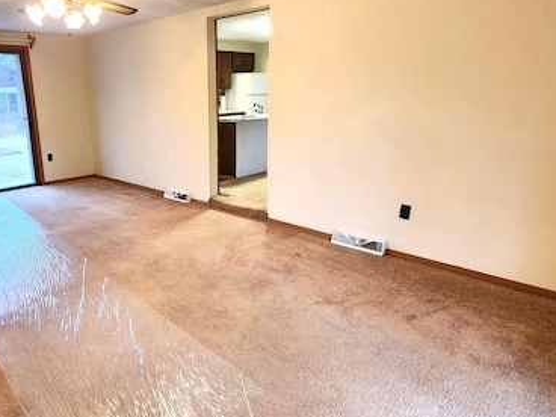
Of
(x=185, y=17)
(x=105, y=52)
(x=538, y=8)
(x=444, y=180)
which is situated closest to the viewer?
(x=538, y=8)

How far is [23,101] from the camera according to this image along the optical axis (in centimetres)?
517

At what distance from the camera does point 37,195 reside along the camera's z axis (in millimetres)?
4951

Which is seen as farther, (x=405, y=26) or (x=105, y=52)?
(x=105, y=52)

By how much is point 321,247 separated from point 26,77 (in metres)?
4.71

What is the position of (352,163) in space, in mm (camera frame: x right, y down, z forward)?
(590, -382, 3552)

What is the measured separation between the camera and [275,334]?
233 centimetres

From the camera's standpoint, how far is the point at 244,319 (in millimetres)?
2448

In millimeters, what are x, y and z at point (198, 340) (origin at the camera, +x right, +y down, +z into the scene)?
(-452, 730, 2205)

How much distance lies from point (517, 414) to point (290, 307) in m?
1.16

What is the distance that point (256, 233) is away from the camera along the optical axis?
3909mm

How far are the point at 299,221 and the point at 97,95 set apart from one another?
12.7 ft

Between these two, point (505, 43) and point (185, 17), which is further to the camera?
point (185, 17)

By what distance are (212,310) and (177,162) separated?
282 centimetres

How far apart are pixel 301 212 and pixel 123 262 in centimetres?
174

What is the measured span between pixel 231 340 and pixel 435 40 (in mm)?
2423

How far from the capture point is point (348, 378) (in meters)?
2.05

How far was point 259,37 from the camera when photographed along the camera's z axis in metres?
6.41

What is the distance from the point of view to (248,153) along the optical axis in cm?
585

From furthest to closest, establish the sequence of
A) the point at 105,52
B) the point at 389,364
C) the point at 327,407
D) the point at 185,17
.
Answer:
the point at 105,52
the point at 185,17
the point at 389,364
the point at 327,407

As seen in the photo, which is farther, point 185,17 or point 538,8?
point 185,17

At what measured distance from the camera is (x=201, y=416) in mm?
1713

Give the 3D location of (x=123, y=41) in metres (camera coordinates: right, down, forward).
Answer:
(-2.08, -2.25, 5.00)
